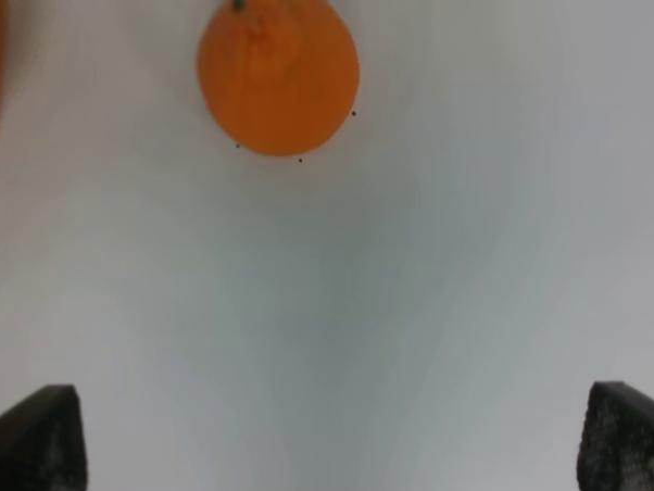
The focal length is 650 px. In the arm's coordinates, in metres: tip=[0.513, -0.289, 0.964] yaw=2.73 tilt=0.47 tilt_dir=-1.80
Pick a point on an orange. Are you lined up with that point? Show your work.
Orange: at (279, 71)
Spot straight below the gripper: (356, 352)
Gap right in the picture: about -0.033 m
Gap up in the picture: about 0.136 m
Picture right, in the arm's axes = (cos(yaw), sin(yaw)) = (cos(2.73), sin(2.73)) = (-0.916, 0.400)
Picture up, in the arm's axes = (-sin(yaw), cos(yaw)) = (-0.400, -0.916)
Move = gap right * picture right + gap up * picture up = -0.033 * (-0.916, 0.400) + 0.136 * (-0.400, -0.916) = (-0.024, -0.138) m
Target = tip + move = (0.513, -0.289) + (-0.024, -0.138) = (0.489, -0.427) m
Length of the move = sqrt((-0.024)^2 + (-0.138)^2) = 0.140 m
Lined up (within 0.02 m)? 0.140 >= 0.02, so no
